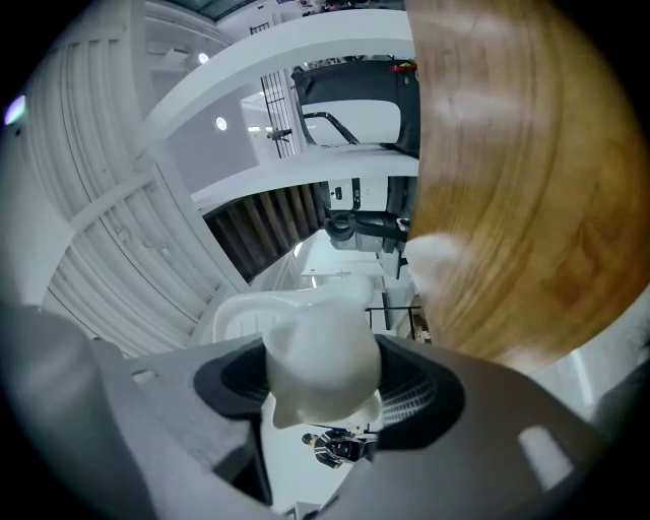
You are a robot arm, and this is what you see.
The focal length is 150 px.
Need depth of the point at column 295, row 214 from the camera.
around 106.4 in
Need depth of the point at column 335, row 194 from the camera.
around 70.9 in
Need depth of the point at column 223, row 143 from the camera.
around 142.3 in
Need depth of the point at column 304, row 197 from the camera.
around 106.6 in
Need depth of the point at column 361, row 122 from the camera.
around 36.8 in
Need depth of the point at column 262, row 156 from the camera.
around 201.9 in
